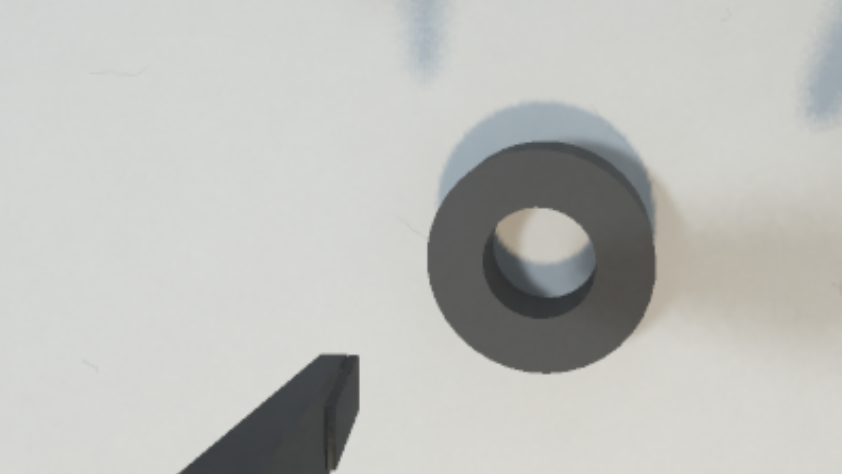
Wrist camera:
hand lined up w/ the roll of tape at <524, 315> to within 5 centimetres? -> yep
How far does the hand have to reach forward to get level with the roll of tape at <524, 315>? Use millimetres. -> 71
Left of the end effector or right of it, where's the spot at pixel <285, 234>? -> left
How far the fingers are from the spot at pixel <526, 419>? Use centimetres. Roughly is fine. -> 11
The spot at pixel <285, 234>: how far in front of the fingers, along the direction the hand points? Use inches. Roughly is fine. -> 4
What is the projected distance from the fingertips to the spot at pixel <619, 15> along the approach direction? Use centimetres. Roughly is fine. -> 9
